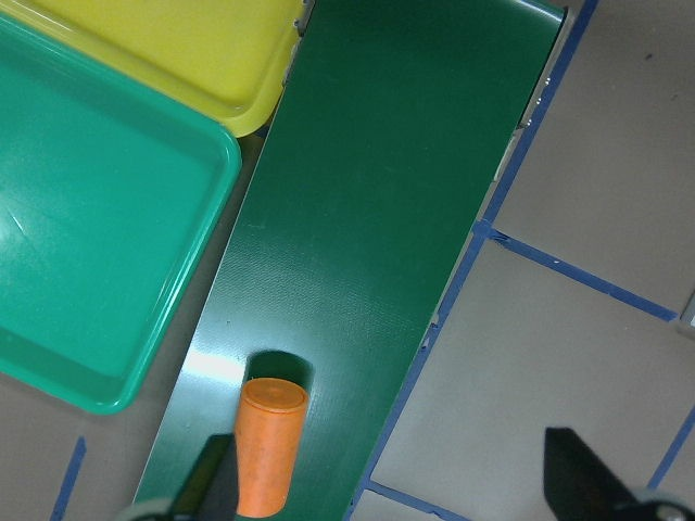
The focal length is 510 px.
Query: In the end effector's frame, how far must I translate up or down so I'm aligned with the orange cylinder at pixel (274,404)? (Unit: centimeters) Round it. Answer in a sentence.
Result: The gripper's vertical error to the orange cylinder at pixel (274,404), expressed in its own frame, is 6 cm down.
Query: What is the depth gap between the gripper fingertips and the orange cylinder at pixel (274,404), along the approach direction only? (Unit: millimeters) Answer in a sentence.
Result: Along the tool axis, the orange cylinder at pixel (274,404) sits beyond the tool tip by 167 mm.
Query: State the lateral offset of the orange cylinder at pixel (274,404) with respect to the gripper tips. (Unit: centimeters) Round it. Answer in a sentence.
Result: The side-to-side move that centers the gripper on the orange cylinder at pixel (274,404) is 6 cm left.
